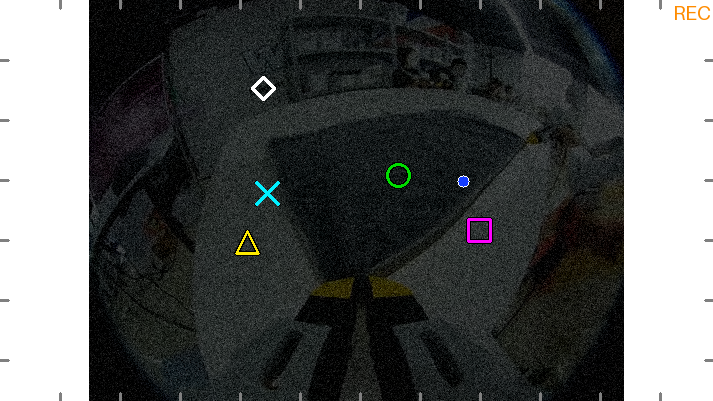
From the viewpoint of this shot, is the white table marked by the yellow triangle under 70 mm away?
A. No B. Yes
A. No
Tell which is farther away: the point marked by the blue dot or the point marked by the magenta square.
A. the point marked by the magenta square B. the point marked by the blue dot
B. the point marked by the blue dot
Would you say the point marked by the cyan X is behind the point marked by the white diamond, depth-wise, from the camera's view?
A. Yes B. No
B. No
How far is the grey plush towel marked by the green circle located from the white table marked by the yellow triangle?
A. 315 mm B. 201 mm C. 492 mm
B. 201 mm
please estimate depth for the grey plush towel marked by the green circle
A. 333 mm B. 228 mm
B. 228 mm
